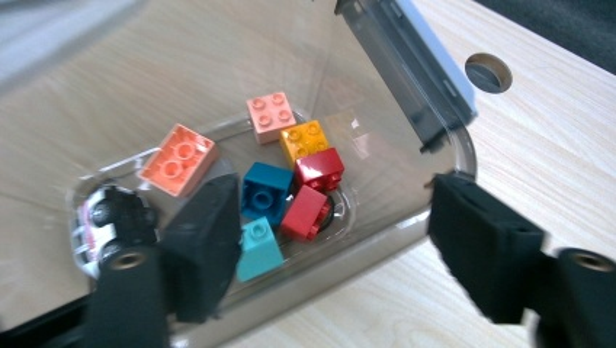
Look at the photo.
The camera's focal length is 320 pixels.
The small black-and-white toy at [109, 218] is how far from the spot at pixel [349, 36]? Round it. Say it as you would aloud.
eighteen centimetres
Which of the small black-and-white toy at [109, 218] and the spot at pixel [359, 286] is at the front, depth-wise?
the small black-and-white toy at [109, 218]
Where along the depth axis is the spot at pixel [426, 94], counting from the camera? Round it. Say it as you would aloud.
fourteen centimetres
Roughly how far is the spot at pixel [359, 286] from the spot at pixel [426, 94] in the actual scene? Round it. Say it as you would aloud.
fifteen centimetres
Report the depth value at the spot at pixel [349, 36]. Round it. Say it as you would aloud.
eighteen centimetres
